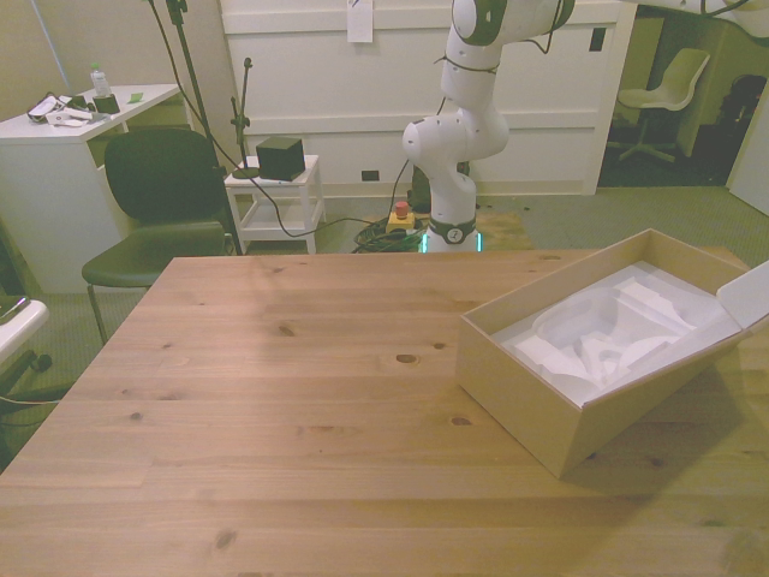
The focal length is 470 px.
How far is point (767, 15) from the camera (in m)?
0.490
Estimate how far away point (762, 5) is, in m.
0.478
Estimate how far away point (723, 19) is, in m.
0.589
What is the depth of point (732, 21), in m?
0.575
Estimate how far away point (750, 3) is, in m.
0.477
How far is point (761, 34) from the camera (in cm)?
52.9
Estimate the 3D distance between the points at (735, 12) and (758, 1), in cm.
3.4
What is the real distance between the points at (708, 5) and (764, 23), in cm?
10.6
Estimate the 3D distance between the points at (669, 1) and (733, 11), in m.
0.136
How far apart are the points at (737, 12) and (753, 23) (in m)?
0.026
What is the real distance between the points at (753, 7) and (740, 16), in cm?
2.6
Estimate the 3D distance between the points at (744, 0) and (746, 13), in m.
0.030
